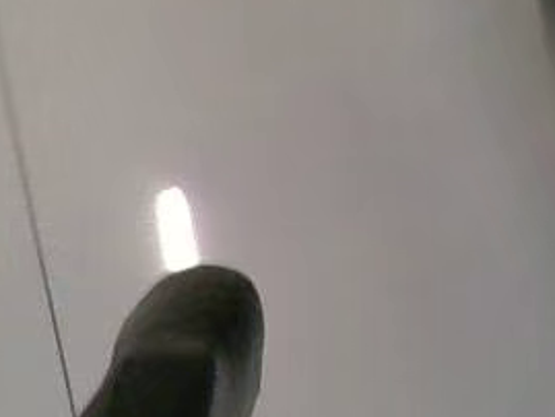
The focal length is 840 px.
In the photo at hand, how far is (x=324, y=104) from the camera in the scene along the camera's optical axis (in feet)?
2.71

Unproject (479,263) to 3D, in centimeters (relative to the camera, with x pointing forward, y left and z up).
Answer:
(75.9, -18.3, -5.0)

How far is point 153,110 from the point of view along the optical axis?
86.9cm

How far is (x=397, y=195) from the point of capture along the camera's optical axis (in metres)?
0.80

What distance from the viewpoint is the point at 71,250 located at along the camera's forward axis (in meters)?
0.86

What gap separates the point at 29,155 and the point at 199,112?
184 mm

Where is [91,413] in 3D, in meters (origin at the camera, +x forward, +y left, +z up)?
(0.072, 0.016, -0.017)

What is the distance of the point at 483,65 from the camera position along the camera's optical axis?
813 millimetres

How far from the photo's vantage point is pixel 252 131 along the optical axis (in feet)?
2.77

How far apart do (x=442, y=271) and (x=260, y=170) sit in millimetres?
201

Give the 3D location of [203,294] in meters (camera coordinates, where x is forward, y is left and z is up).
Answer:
(0.095, 0.008, -0.010)

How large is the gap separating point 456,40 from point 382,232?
7.81 inches

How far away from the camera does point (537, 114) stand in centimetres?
77.6

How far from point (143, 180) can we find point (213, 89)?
115 millimetres

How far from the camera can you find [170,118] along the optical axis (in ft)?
2.84

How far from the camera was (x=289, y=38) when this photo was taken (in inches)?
33.53

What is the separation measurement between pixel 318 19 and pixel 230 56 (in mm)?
97

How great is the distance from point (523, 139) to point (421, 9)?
0.16m
